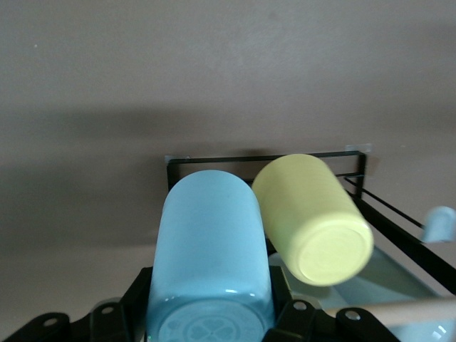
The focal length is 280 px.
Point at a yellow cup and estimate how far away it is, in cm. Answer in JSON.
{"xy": [322, 238], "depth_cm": 18.0}
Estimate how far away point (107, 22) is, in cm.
25.7
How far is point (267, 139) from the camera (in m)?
0.312
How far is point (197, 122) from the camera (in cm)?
29.6
